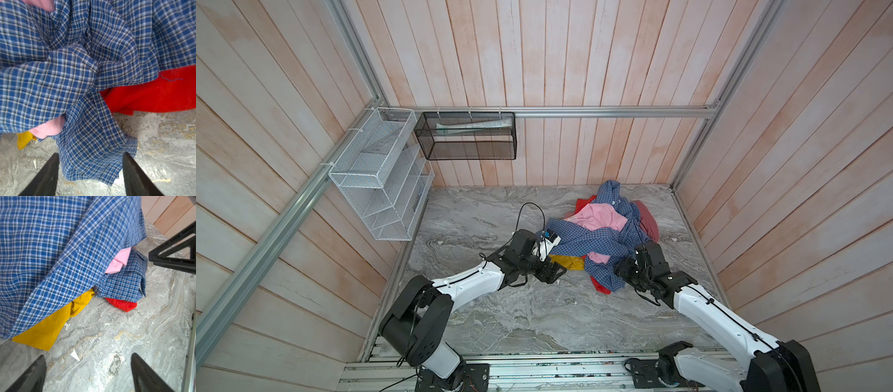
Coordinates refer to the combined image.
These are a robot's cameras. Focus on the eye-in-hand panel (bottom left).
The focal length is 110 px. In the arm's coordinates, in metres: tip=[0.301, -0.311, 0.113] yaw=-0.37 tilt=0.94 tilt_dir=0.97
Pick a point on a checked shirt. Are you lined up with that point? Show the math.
Checked shirt: at (2, 246)
Where the gripper would land if it went straight down: (69, 356)
Gap right in the image ≈ -0.090 m
Gap up in the image ≈ 0.096 m
Image right, in the arm's axes = (cos(yaw), sin(yaw)) = (cos(-0.37), sin(-0.37)) = (0.932, -0.362)
Image up, in the arm's axes = (-sin(yaw), cos(yaw)) = (0.362, 0.932)
Move = gap right * image right + gap up * image up = -0.090 * (0.932, -0.362) + 0.096 * (0.362, 0.932) = (-0.049, 0.122) m
New position = tip + move = (0.301, -0.311) + (-0.049, 0.122) = (0.252, -0.189) m
Distance to move = sqrt((-0.049)^2 + 0.122^2) = 0.131 m
Lined up (within 0.02 m)? 0.131 >= 0.02, so no
